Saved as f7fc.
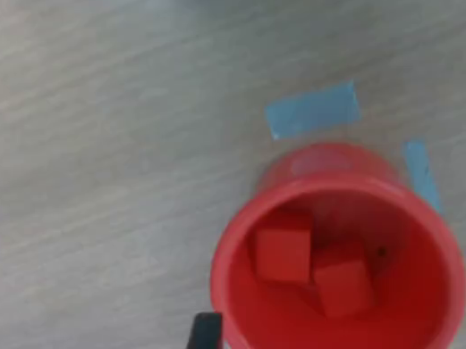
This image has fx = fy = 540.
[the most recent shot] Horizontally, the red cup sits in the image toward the right.
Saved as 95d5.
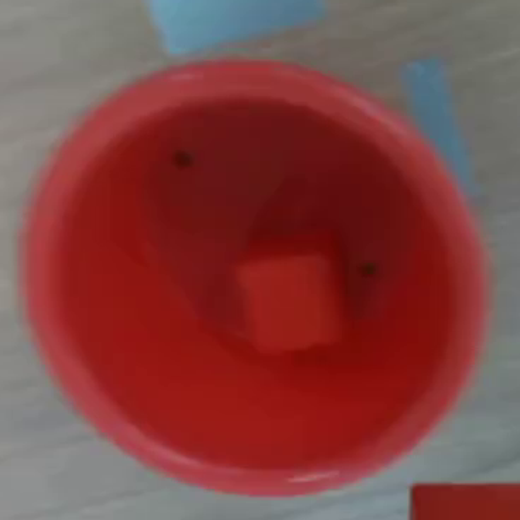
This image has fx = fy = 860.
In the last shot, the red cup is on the left.
